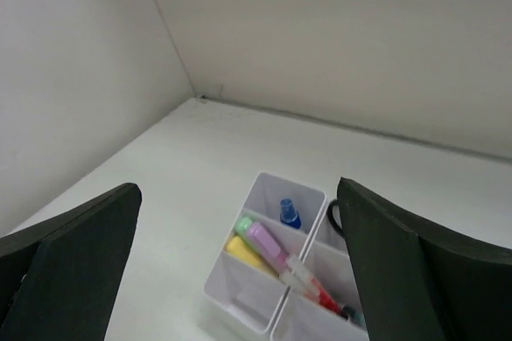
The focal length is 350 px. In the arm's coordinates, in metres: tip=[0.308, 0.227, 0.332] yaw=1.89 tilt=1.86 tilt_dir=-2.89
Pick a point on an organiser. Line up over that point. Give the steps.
Organiser: pixel (253, 302)
Where the gripper would land: below the image
Error right in the image ≈ -0.061 m
Error up in the image ≈ 0.131 m
Image right, in the arm's axes = (cos(yaw), sin(yaw)) = (cos(1.89), sin(1.89)) = (-0.314, 0.949)
Image up, in the arm's axes = (-sin(yaw), cos(yaw)) = (-0.949, -0.314)
Move = error right · image right + error up · image up = -0.061 · (-0.314, 0.949) + 0.131 · (-0.949, -0.314) = (-0.105, -0.099) m
New position = tip + move = (0.308, 0.227) + (-0.105, -0.099) = (0.203, 0.128) m
Distance to move = √((-0.105)² + (-0.099)²) = 0.144 m
Already lined up (within 0.02 m)? 0.144 ≥ 0.02, so no
